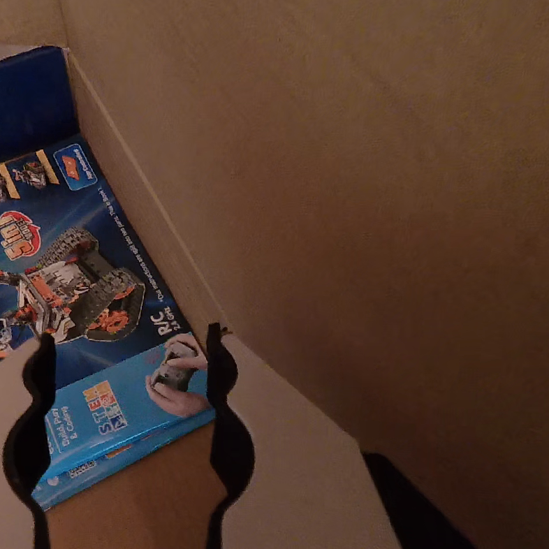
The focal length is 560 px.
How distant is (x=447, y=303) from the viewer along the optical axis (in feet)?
0.342

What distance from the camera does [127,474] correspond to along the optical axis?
225 mm

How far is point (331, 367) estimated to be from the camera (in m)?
0.154

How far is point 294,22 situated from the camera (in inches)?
4.60
